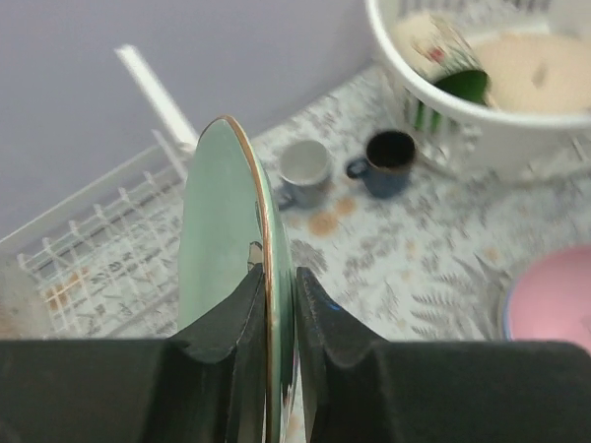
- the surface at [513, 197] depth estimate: 0.510 m
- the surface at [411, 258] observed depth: 0.492 m
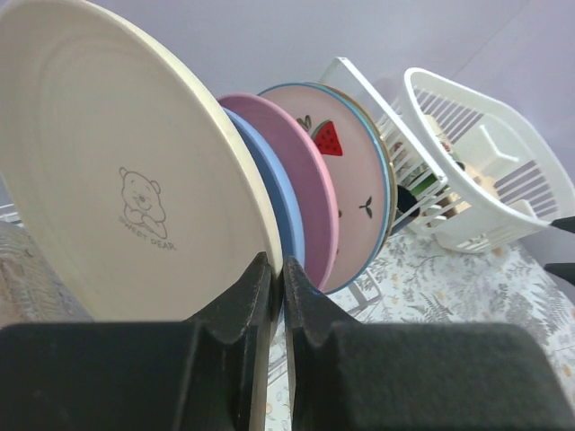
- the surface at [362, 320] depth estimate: 0.498 m
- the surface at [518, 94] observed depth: 0.778 m
